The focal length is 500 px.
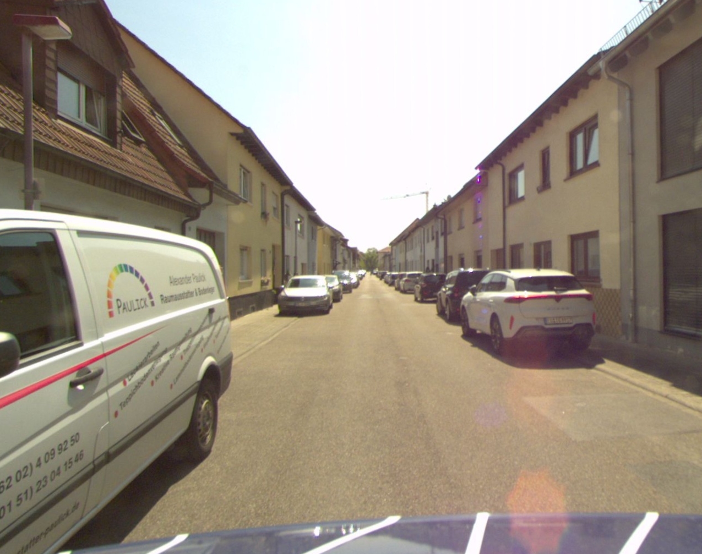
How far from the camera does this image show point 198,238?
1554cm

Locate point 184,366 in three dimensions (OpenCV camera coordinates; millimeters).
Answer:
(-1139, 666, 4246)

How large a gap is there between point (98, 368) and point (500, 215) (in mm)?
18967

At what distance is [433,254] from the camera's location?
42.5 metres

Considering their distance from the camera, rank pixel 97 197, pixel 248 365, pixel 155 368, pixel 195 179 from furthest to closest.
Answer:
pixel 195 179 → pixel 248 365 → pixel 97 197 → pixel 155 368

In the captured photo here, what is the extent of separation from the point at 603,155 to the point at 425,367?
6.56 metres

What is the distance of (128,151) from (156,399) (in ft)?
31.4

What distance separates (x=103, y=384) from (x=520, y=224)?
1618cm

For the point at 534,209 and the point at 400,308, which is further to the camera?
the point at 400,308

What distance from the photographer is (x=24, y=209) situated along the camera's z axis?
6.88 metres

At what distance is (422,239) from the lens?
53547mm

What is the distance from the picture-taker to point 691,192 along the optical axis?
726 cm

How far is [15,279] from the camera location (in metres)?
2.70

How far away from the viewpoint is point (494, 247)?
2148 cm

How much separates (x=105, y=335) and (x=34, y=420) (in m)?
0.77

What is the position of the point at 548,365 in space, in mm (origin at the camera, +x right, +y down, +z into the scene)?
(3532, 1578, 8356)

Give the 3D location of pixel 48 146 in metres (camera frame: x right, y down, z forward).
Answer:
(-3.89, -1.80, 8.17)

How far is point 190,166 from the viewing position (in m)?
15.2

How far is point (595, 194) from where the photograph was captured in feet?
36.1

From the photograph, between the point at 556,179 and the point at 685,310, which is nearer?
the point at 685,310

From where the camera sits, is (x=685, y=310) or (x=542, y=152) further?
(x=542, y=152)

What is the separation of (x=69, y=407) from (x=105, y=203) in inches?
308

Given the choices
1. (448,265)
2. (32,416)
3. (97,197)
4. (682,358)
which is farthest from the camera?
(448,265)
